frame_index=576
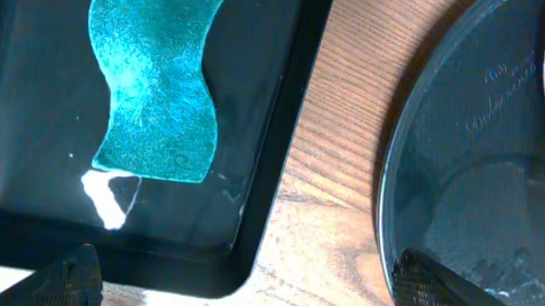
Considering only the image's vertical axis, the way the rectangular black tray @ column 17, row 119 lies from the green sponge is down.
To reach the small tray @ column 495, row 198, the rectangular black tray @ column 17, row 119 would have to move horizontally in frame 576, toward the right.
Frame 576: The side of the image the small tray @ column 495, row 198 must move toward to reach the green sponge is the left.
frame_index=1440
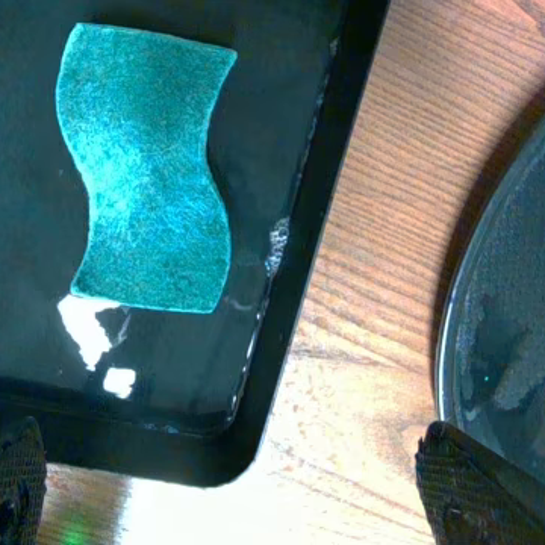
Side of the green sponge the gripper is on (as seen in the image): right
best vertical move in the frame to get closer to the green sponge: up
